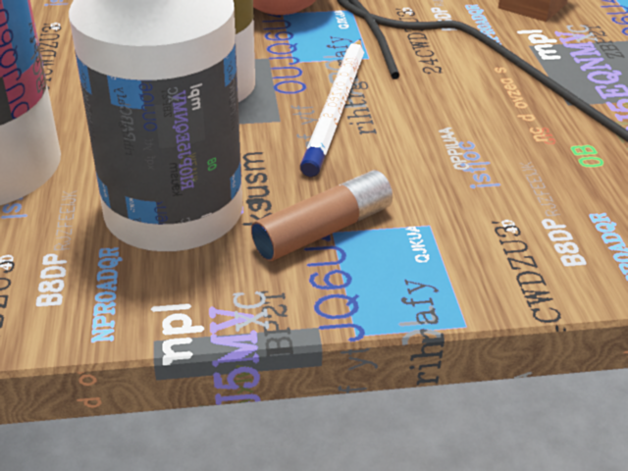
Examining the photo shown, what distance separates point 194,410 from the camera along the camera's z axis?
1412 millimetres

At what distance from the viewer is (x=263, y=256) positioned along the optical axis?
1.251 feet

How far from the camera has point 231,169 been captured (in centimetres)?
38.0

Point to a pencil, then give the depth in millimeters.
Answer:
[332, 112], 457 millimeters

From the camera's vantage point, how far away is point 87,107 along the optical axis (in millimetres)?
356

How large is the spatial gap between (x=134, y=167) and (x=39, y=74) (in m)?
0.081

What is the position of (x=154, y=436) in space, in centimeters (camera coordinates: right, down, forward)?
(-24.6, 30.9, 137.2)

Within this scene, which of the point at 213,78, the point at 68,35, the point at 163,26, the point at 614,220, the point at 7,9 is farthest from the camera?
the point at 68,35

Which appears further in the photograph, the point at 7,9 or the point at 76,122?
the point at 76,122

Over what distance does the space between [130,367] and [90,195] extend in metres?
0.110

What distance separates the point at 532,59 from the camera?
523 mm

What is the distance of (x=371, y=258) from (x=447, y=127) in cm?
11.5

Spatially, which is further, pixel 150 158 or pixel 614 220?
pixel 614 220

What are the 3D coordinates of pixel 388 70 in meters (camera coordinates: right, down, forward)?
(0.043, -0.095, 0.511)

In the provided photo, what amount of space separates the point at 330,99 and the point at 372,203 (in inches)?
3.70

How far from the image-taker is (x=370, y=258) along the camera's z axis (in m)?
0.383

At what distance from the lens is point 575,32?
55.1 centimetres

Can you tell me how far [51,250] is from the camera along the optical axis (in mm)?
384
